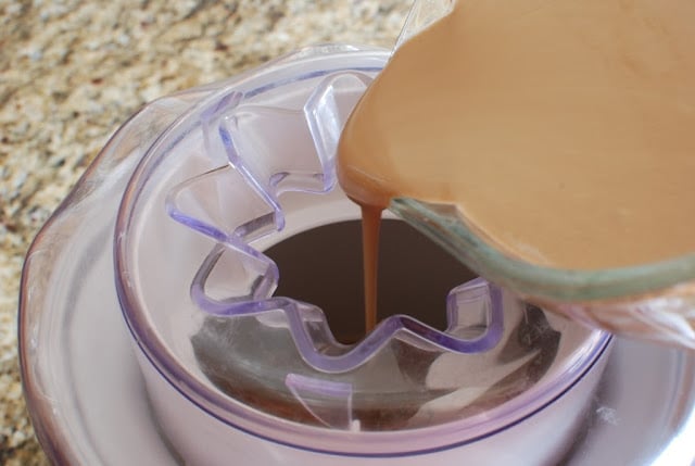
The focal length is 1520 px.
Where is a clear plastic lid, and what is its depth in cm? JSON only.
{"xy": [289, 341], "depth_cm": 50.2}
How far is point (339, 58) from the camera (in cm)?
57.0
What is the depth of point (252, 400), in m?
0.480
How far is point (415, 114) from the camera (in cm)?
49.3
